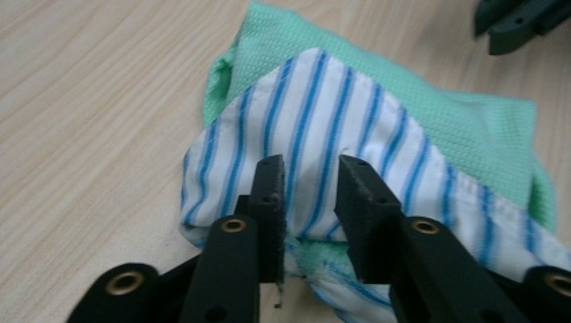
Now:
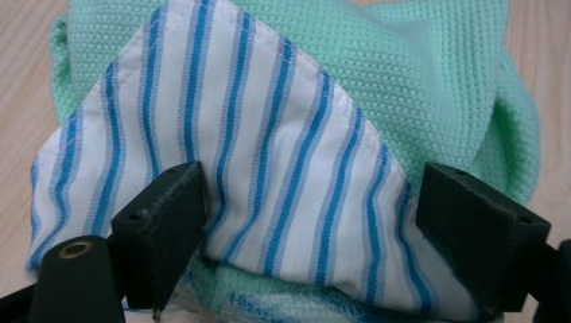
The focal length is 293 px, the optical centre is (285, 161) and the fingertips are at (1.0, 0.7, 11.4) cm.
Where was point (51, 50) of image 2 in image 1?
[210, 76]
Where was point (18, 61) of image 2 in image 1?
[176, 74]
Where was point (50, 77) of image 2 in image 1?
[203, 93]
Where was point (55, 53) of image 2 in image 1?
[212, 78]
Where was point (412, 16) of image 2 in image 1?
[472, 100]
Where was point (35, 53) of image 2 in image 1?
[189, 70]
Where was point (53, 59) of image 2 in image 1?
[209, 82]
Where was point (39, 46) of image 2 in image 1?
[192, 67]
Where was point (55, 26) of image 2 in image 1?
[218, 61]
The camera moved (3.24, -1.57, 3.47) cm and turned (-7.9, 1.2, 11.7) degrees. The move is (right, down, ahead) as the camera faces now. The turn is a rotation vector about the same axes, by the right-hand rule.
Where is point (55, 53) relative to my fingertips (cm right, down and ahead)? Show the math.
Match in image 1: (212, 78)
Lens distortion: small
With the camera's turn undone = (212, 78) rotated by (7.9, -1.2, -11.7) degrees = (181, 50)
Disparity in x = 181 - 55 = 126 px
Pixels from centre = 181 - 285 = -104 px
Depth = (focal length × move right - pixels from centre × move ahead) / disparity = (293 × 3.24 - (-104) × 3.47) / 126 = (949.32 - (-360.88)) / 126 = 1310.2 / 126 = 10.4 cm
Right of the camera = (x - centre x) × depth / focal length = (55 - 285) × 10.4 / 293 = -8.2 cm
Down from the camera = (y - centre y) × depth / focal length = (53 - 161) × 10.4 / 293 = -3.8 cm
From the fingertips = (right, down, depth) - fingertips = (-8.2, -3.8, 10.4) - (1.0, 0.7, 11.4) = (-9.2, -4.5, -1.0) cm
Is that point where the fingertips would close? no
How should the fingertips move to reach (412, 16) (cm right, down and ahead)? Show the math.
Match in image 1: (472, 100)
Lens distortion: small
With the camera's turn undone = (472, 100) rotated by (7.9, -1.2, -11.7) degrees = (451, 20)
Disparity in x = 451 - 412 = 39 px
Pixels from centre = 451 - 285 = 166 px
Depth = (focal length × move right - pixels from centre × move ahead) / disparity = (293 × 3.24 - 166 × 3.47) / 39 = (949.32 - 576.02) / 39 = 373.3 / 39 = 9.6 cm
Right of the camera = (x - centre x) × depth / focal length = (412 - 285) × 9.6 / 293 = 4.2 cm
Down from the camera = (y - centre y) × depth / focal length = (16 - 161) × 9.6 / 293 = -4.8 cm
From the fingertips = (right, down, depth) - fingertips = (4.2, -4.8, 9.6) - (1.0, 0.7, 11.4) = (3.2, -5.5, -1.8) cm
Is that point where the fingertips would close? no
